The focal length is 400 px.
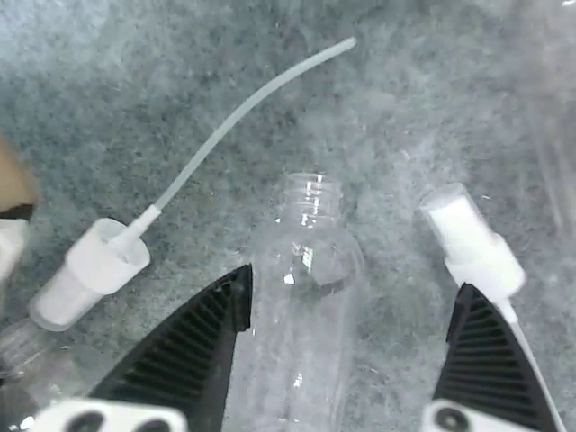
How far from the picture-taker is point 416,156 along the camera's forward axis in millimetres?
151

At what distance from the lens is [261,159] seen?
15.0 cm

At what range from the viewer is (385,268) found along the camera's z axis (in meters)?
0.161

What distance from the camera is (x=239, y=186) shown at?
0.152m

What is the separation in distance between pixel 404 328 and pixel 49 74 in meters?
0.164

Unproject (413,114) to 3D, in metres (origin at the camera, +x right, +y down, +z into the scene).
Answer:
(0.043, -0.037, 0.148)

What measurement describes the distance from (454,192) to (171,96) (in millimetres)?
107

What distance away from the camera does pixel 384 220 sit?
15.7 centimetres

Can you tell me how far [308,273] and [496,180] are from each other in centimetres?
8.0

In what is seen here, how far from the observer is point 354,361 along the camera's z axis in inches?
6.74

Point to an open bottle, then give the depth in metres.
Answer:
(301, 306), 0.164 metres

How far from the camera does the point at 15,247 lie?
14.1 cm

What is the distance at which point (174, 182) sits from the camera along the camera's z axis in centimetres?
15.1

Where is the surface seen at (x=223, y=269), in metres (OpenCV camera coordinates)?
(-0.029, 0.021, 0.160)

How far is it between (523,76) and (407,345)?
0.112 metres
